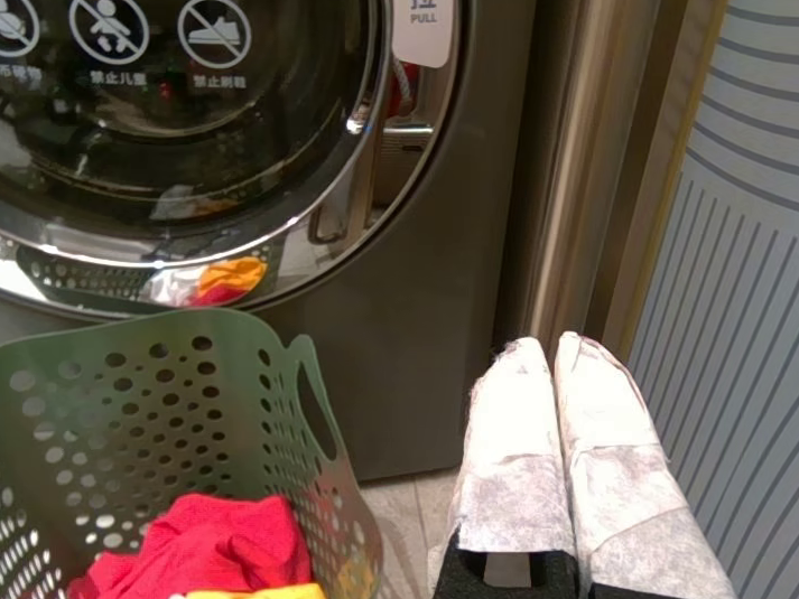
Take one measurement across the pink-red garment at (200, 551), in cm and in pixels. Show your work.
Actual size ≈ 23.7 cm
Edge pixels: (68, 589), (296, 524)
Size in pixels = √((296 − 68)² + (589 − 524)²) = 237 px
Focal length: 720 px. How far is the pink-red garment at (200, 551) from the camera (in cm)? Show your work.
Distance from the camera = focal length × actual size / size in pixels = 720 × 23.7 / 237 = 72.0 cm
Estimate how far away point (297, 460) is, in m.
0.685
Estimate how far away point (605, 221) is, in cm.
73.9
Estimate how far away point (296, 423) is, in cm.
66.2
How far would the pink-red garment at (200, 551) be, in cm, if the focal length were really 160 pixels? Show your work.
Distance from the camera = focal length × actual size / size in pixels = 160 × 23.7 / 237 = 16.0 cm
